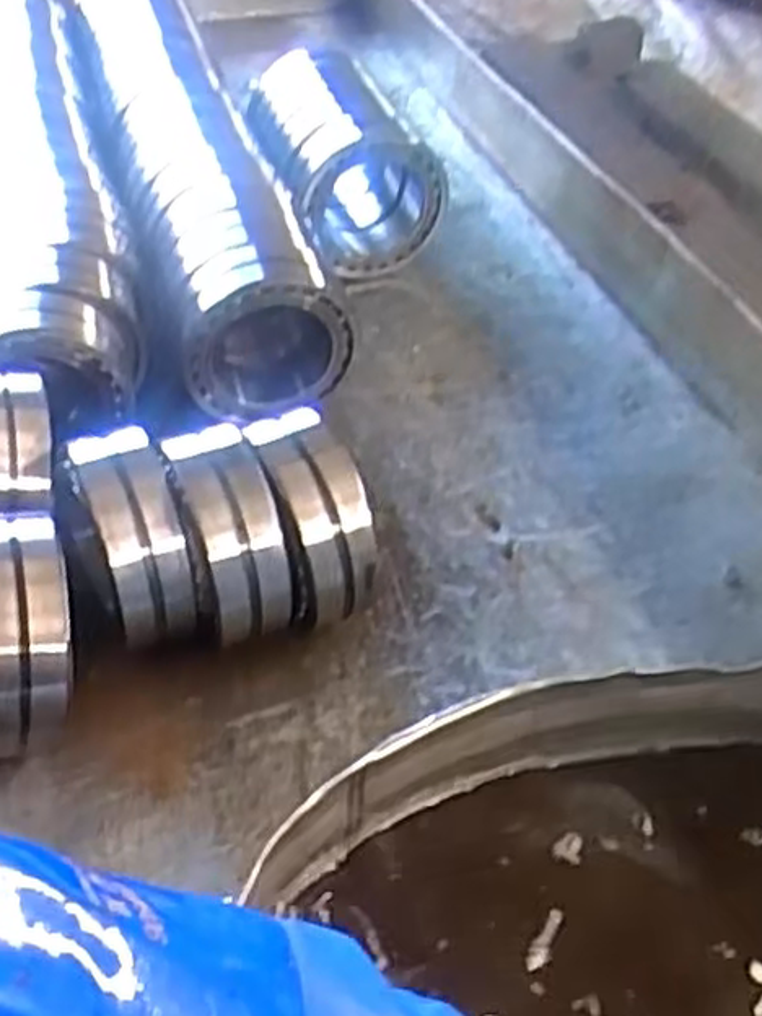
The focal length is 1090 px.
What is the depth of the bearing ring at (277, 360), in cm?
98.0
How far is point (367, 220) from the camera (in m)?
1.154
